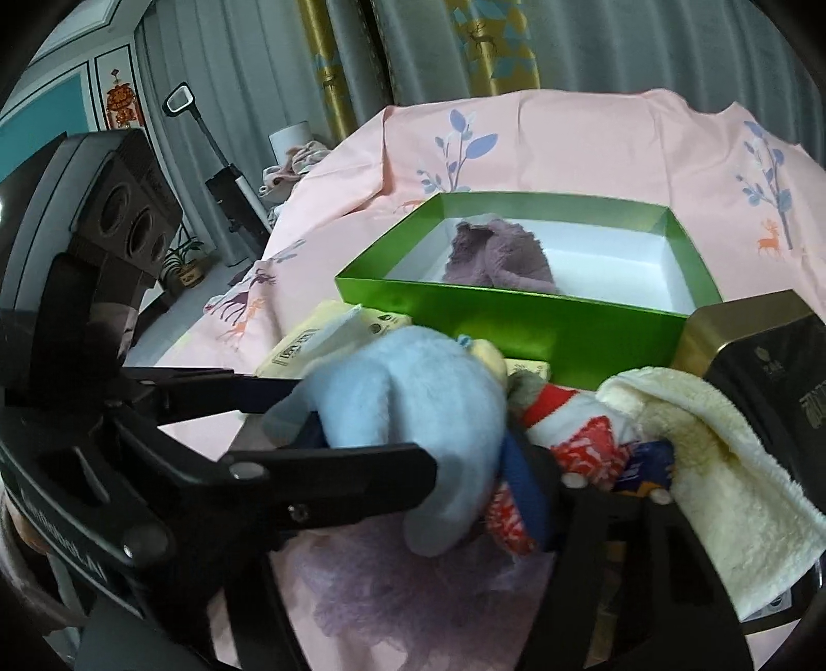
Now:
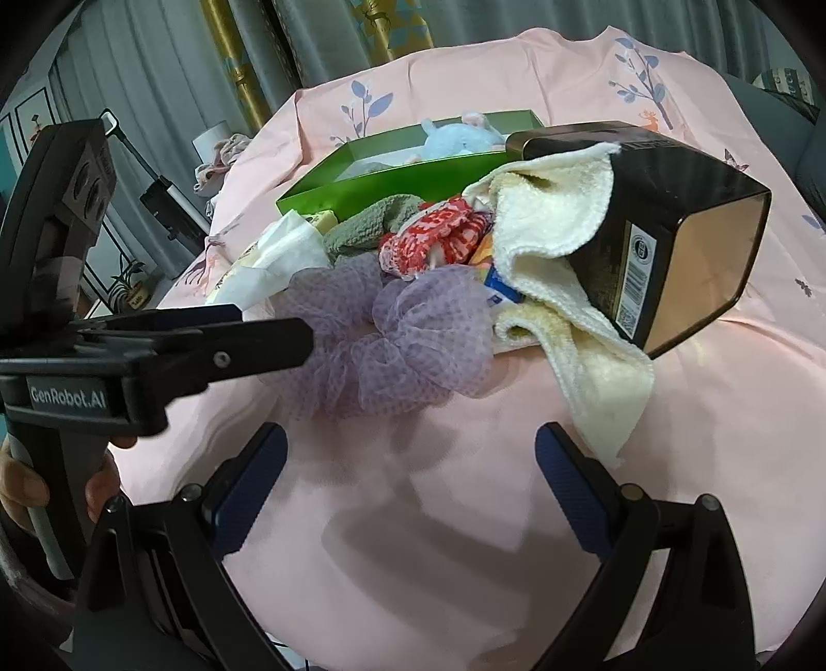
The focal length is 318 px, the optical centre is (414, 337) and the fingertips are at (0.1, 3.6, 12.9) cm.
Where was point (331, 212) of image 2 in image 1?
[408, 319]
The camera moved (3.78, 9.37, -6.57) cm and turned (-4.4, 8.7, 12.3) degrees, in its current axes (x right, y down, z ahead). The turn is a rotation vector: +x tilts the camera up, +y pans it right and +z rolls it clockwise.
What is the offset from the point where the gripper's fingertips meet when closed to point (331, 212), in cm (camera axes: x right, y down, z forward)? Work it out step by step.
In image 1: (408, 319)
Lens distortion: too large to triangulate
Depth ≈ 27.7 cm
Right of the camera ≈ -7.9 cm
Down from the camera ≈ -11.8 cm
Offset = (right, down, depth) − fingertips = (-7.9, -11.8, 27.7) − (0.1, 3.6, 12.9) = (-8.0, -15.4, 14.8) cm
If I closed now, would that point be between the fingertips? no
